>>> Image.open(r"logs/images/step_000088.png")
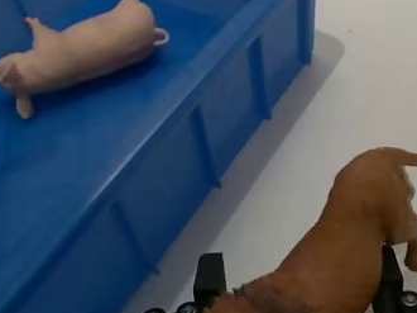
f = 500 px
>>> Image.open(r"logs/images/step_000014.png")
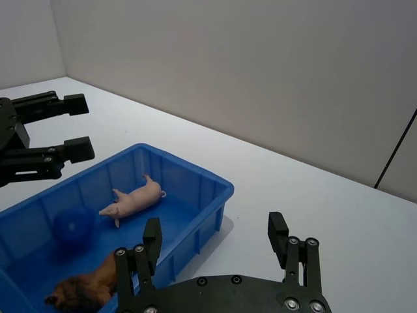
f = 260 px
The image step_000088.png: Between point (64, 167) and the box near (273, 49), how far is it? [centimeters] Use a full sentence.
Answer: The distance of the box near (273, 49) from point (64, 167) is about 11.5 cm.
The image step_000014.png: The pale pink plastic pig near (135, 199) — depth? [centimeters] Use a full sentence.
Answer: Measured from the camera, the pale pink plastic pig near (135, 199) is 36.1 cm away.
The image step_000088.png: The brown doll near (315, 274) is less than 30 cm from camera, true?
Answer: Yes
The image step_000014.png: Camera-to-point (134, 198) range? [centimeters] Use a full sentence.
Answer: The photo places point (134, 198) at a depth of 36.0 cm.
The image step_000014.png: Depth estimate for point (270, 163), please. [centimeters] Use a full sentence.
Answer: The depth of point (270, 163) is 51.1 cm.
